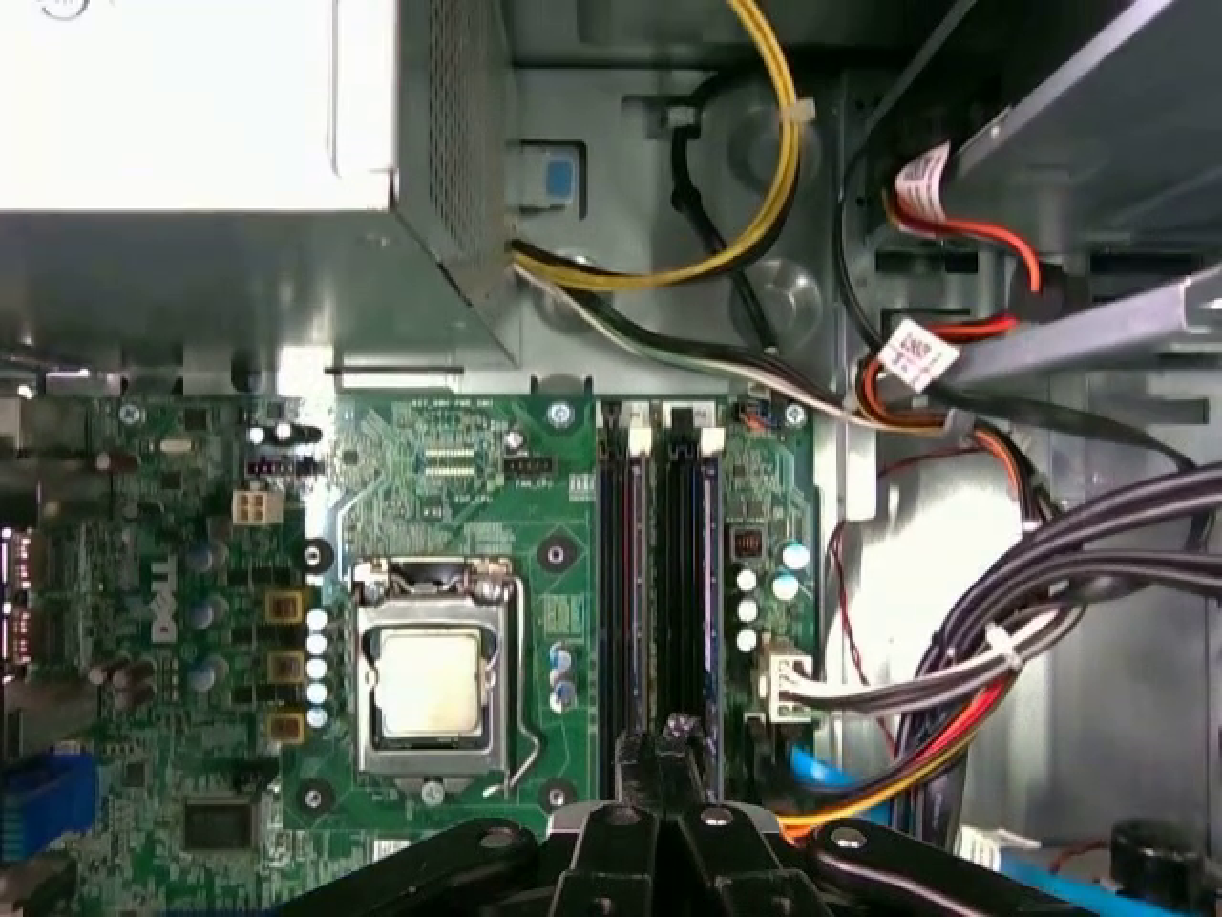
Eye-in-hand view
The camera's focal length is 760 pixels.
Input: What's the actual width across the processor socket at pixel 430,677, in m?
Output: Around 0.049 metres.
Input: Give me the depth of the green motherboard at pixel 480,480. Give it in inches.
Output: Around 9.3 inches.
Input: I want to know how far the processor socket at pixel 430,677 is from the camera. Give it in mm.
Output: Around 228 millimetres.
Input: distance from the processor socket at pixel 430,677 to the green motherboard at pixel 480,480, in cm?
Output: Around 6.1 centimetres.
